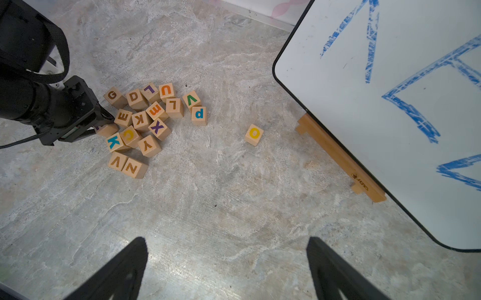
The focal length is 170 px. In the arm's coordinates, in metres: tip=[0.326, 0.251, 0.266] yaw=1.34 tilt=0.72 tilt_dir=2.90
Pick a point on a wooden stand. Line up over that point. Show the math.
Wooden stand: at (366, 185)
Spot straight below the gripper: (229, 211)
Error right in the picture: about 0.242 m
Error up in the picture: about 0.046 m
Picture right, in the arm's axes = (cos(yaw), sin(yaw)) = (cos(1.34), sin(1.34)) = (0.229, 0.973)
Picture up, in the arm's axes = (-sin(yaw), cos(yaw)) = (-0.973, 0.229)
Move = error right * picture right + error up * picture up = 0.242 * (0.229, 0.973) + 0.046 * (-0.973, 0.229) = (0.011, 0.246) m
Target = tip + move = (0.326, 0.251) + (0.011, 0.246) = (0.337, 0.497) m
Distance to move = sqrt(0.011^2 + 0.246^2) = 0.246 m
Lined up before moving (within 0.02 m)? 0.246 >= 0.02, so no
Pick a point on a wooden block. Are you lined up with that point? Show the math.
Wooden block: at (114, 97)
Spot straight below the gripper: (229, 211)
Error right in the picture: about -0.246 m
Error up in the picture: about 0.215 m
Picture right, in the arm's axes = (cos(yaw), sin(yaw)) = (cos(1.34), sin(1.34)) = (0.229, 0.973)
Picture up, in the arm's axes = (-sin(yaw), cos(yaw)) = (-0.973, 0.229)
Move = error right * picture right + error up * picture up = -0.246 * (0.229, 0.973) + 0.215 * (-0.973, 0.229) = (-0.266, -0.190) m
Target = tip + move = (0.326, 0.251) + (-0.266, -0.190) = (0.060, 0.061) m
Distance to move = sqrt((-0.266)^2 + (-0.190)^2) = 0.327 m
Lined up (within 0.02 m)? 0.327 >= 0.02, so no
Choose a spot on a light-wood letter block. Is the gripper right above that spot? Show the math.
Light-wood letter block: at (134, 168)
Spot straight below the gripper: (229, 211)
Error right in the picture: about -0.185 m
Error up in the picture: about 0.075 m
Picture right, in the arm's axes = (cos(yaw), sin(yaw)) = (cos(1.34), sin(1.34)) = (0.229, 0.973)
Picture up, in the arm's axes = (-sin(yaw), cos(yaw)) = (-0.973, 0.229)
Move = error right * picture right + error up * picture up = -0.185 * (0.229, 0.973) + 0.075 * (-0.973, 0.229) = (-0.115, -0.163) m
Target = tip + move = (0.326, 0.251) + (-0.115, -0.163) = (0.211, 0.088) m
Distance to move = sqrt((-0.115)^2 + (-0.163)^2) = 0.199 m
Lined up (within 0.02 m)? 0.199 >= 0.02, so no
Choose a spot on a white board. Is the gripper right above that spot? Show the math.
White board: at (383, 74)
Spot straight below the gripper: (229, 211)
Error right in the picture: about 0.211 m
Error up in the picture: about 0.181 m
Picture right, in the arm's axes = (cos(yaw), sin(yaw)) = (cos(1.34), sin(1.34)) = (0.229, 0.973)
Picture up, in the arm's axes = (-sin(yaw), cos(yaw)) = (-0.973, 0.229)
Move = error right * picture right + error up * picture up = 0.211 * (0.229, 0.973) + 0.181 * (-0.973, 0.229) = (-0.128, 0.247) m
Target = tip + move = (0.326, 0.251) + (-0.128, 0.247) = (0.198, 0.498) m
Distance to move = sqrt((-0.128)^2 + 0.247^2) = 0.278 m
Lined up (within 0.02 m)? 0.278 >= 0.02, so no
